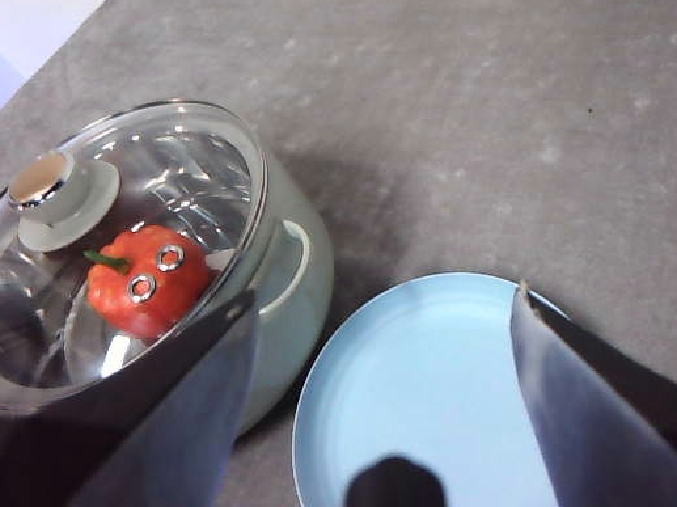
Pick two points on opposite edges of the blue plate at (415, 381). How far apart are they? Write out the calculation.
Real size ≈ 12.2 cm
Opposite edges: (424, 278), (424, 467)
Size in pixels = 467 - 278 = 189 px
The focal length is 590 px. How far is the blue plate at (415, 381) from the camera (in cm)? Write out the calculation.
Distance = focal length · real size / size in pixels = 590 · 12.2 / 189 = 38.1 cm
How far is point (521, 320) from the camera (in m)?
0.120
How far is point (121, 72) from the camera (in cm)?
78.9
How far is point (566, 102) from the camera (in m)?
0.514
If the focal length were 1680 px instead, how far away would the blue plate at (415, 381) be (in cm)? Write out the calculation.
Distance = focal length · real size / size in pixels = 1680 · 12.2 / 189 = 108.4 cm
